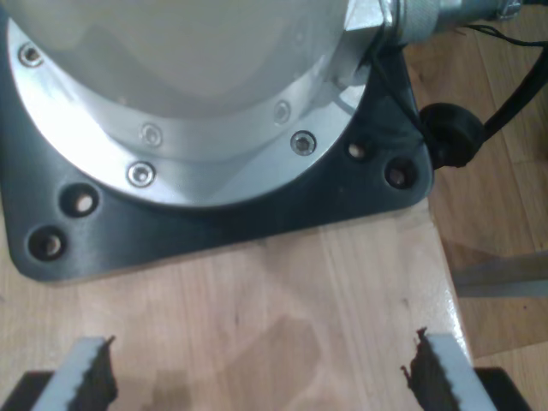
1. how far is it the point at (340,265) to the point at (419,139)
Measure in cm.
5.3
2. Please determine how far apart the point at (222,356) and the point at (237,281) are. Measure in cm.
2.6
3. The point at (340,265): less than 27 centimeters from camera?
Yes
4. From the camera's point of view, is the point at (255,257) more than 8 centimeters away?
Yes
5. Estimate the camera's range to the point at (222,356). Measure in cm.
17.7
